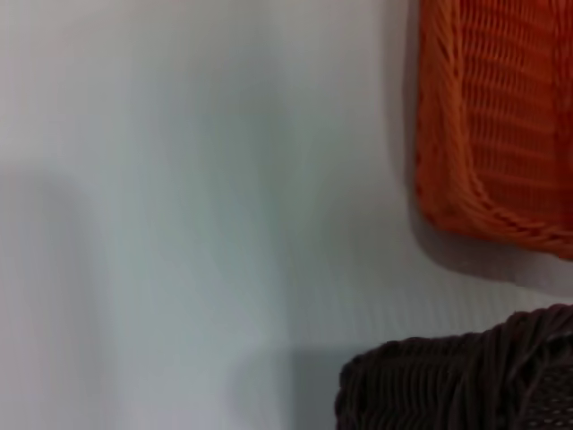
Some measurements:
Say the depth of pixel column 8, row 382. Give it in inches. Tell me briefly.
Pixel column 8, row 382 lies at roughly 10.3 in from the camera.

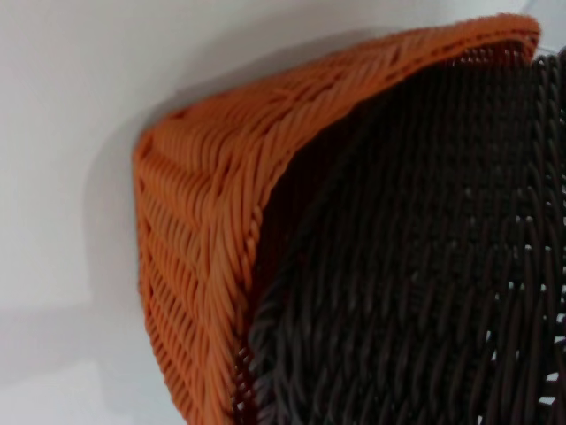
Say the depth of pixel column 123, row 226. Give it in inches. Tell me briefly.
Pixel column 123, row 226 lies at roughly 10.3 in from the camera.

